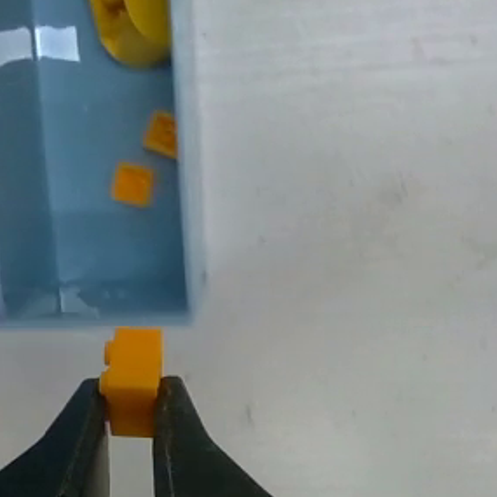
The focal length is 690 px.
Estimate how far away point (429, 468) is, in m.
0.32
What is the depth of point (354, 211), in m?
0.30
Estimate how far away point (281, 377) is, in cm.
32.2
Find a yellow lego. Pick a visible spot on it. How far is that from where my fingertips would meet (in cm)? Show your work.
Where the fingertips would meet: at (136, 392), depth ≈ 14.9 cm
Yellow lego: at (131, 377), depth ≈ 13.7 cm
Ahead = object depth − fingertip depth = 13.7 − 14.9 = -1.2 cm
Right of the fingertips ≈ 0.0 cm
Down from the fingertips ≈ -0.5 cm
Straight-line distance = √(ahead² + right² + down²) = √((-1.2)² + 0.0² + (-0.5)²) = 1.3 cm
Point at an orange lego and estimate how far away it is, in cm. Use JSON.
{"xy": [131, 189], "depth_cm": 30.2}
